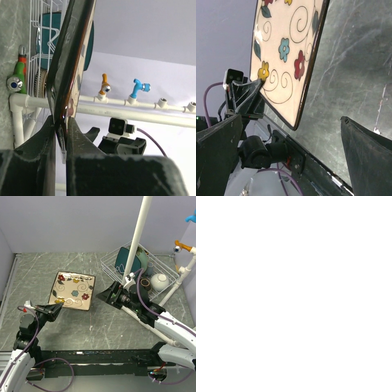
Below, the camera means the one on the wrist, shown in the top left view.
Operator: how much deeper in the frame is the surface at (82, 106) than the surface at (85, 23)
Robot: 12.9 in
Operator: depth check: the plate near (70, 61) beyond the surface at (121, 48)? Yes or no?
Robot: no
Operator: Give me the depth of the surface at (39, 96).
Robot: 22.8 in
Operator: depth of the surface at (94, 138)
Robot: 17.0 in
Operator: What's the camera depth reading for the surface at (127, 43)?
Robot: 36.7 in
